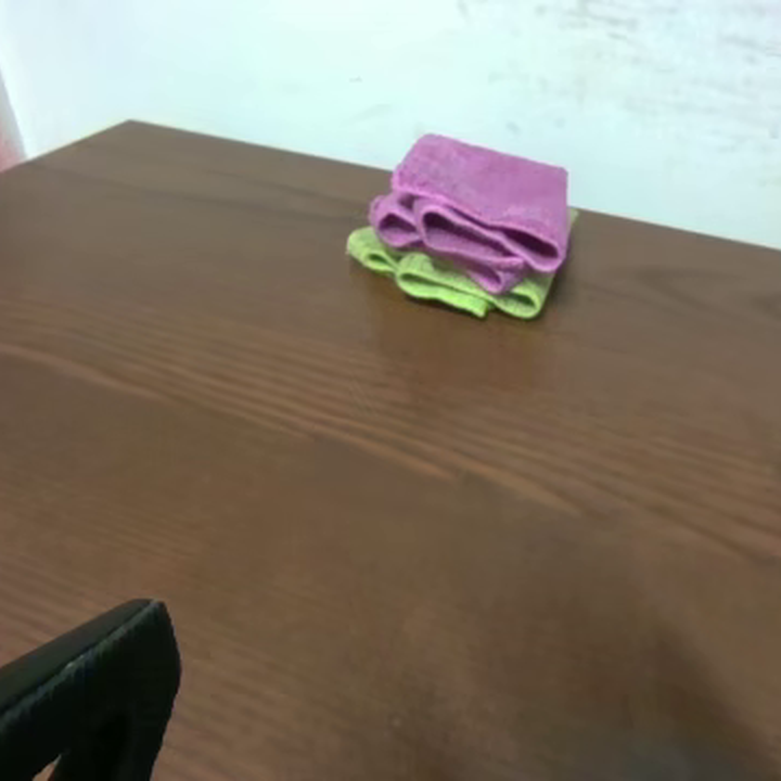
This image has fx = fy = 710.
Is the purple cloth located at (x=476, y=209) less than 200mm from the gripper's fingertips? (Y/N) N.
Euclidean distance, fingertips → the yellow-green cloth located at (x=428, y=278)? Roughly is fine. 363mm.
